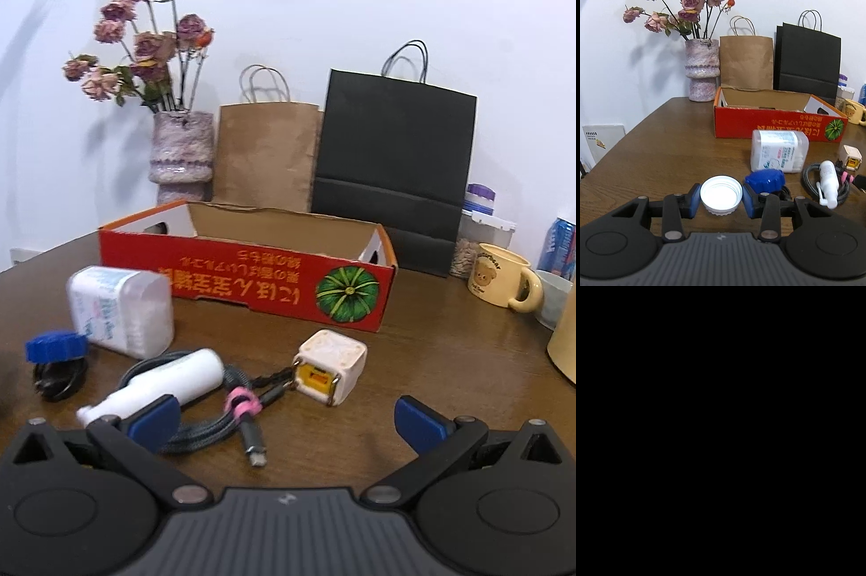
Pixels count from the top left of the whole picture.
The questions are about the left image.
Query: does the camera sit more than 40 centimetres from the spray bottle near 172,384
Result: No.
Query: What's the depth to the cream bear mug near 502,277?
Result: 42.8 centimetres.
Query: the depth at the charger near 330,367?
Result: 21.2 centimetres.
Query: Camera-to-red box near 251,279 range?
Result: 32.6 centimetres.
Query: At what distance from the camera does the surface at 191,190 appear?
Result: 63.2 centimetres.
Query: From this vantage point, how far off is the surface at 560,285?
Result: 42.5 centimetres.
